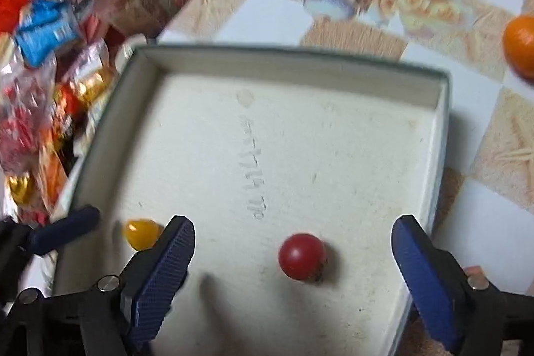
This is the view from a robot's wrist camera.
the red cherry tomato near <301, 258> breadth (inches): 1
